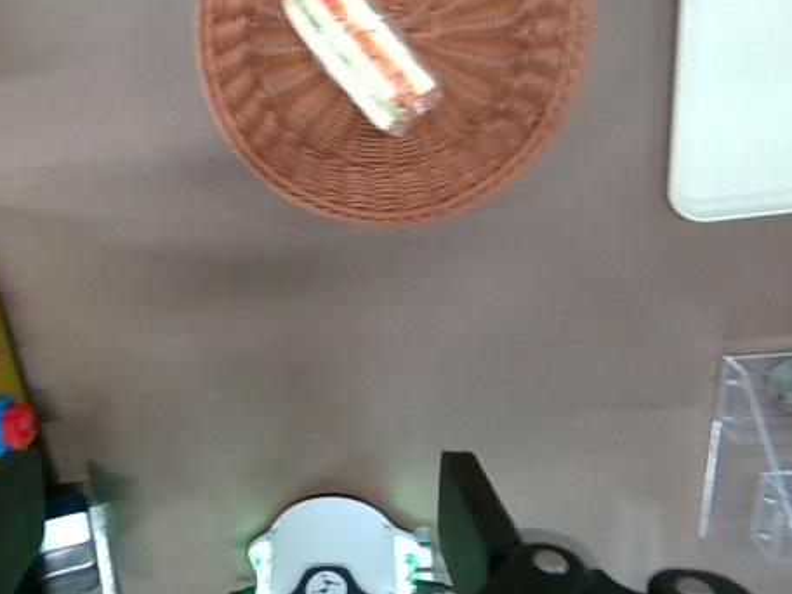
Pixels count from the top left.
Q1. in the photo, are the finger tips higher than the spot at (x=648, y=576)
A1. Yes.

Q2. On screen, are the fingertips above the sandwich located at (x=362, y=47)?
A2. No.

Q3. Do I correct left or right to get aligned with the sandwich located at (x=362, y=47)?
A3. From what I can see, right.

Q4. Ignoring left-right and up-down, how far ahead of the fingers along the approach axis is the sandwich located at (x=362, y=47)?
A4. About 12.9in, forward only.

